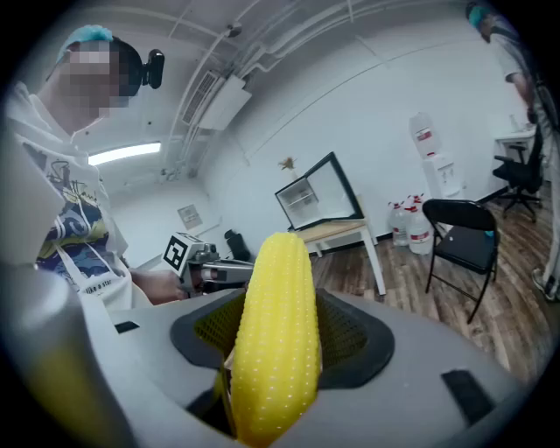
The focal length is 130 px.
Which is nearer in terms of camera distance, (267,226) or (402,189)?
(402,189)

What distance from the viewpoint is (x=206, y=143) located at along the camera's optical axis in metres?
2.541

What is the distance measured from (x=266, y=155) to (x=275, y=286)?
2.321m

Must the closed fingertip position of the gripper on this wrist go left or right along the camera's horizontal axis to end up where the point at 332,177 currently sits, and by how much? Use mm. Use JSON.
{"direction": "right", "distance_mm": 346}

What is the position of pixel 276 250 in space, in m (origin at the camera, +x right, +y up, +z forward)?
(-0.004, -0.023, 0.111)

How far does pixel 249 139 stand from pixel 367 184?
2.031 metres

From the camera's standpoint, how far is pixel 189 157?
2631 mm

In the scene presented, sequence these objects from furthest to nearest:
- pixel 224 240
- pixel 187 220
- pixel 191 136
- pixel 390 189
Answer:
pixel 224 240
pixel 187 220
pixel 191 136
pixel 390 189

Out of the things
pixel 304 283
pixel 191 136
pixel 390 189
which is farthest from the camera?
pixel 191 136

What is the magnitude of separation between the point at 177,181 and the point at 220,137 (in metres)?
1.726

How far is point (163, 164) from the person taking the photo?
85.67 inches

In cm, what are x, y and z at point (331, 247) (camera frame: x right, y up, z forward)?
(83.3, -38.5, 212.1)

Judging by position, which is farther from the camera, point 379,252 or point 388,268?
point 379,252

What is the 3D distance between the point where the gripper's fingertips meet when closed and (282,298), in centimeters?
2.3

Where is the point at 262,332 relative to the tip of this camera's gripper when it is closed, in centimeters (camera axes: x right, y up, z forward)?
(-0.6, -1.8, -3.4)

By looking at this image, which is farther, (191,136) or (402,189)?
(191,136)

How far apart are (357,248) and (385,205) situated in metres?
0.754

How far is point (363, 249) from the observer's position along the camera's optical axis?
5.666ft

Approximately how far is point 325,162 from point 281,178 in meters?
1.384

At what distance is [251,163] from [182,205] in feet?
7.164

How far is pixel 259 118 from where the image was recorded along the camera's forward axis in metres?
1.837

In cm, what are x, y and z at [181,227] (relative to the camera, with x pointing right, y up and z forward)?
(-241.2, -9.0, 276.4)

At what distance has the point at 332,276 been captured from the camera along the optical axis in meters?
1.607

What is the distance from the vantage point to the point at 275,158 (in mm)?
2009

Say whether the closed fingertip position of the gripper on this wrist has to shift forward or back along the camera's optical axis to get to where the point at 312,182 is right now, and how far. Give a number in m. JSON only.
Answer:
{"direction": "forward", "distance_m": 0.946}

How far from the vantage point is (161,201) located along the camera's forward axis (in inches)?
99.92

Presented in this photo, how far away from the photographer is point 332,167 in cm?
77.1
